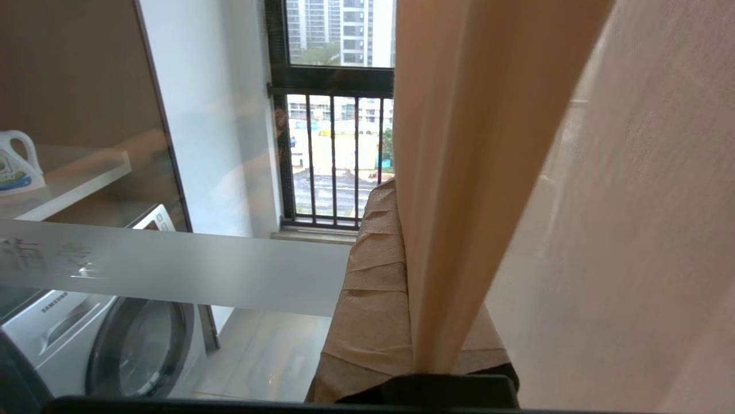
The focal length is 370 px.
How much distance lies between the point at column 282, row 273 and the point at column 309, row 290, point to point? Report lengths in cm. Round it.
5 cm.

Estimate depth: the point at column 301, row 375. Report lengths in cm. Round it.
131 cm.

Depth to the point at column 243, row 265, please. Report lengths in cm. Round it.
57 cm.

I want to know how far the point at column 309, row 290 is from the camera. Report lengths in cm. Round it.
55 cm.

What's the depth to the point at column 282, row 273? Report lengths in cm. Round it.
57 cm.

